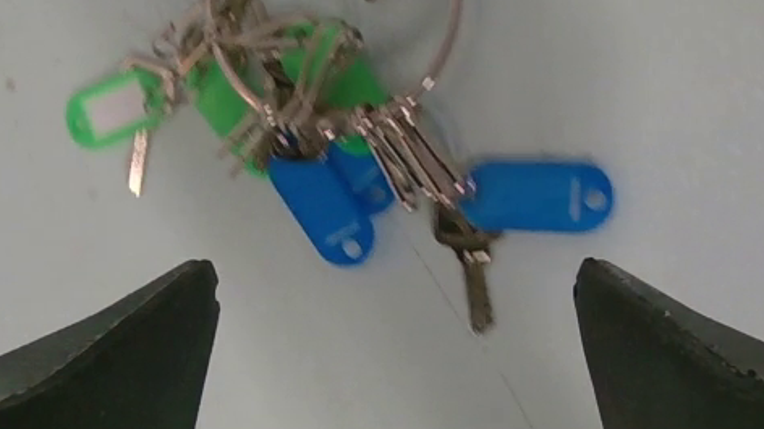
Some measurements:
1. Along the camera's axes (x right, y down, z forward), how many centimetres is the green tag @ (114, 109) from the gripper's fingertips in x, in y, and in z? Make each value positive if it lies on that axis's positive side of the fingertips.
[-11.0, -5.1, 11.9]
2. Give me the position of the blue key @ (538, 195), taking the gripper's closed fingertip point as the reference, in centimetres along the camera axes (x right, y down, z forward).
[4.4, -1.8, 7.0]
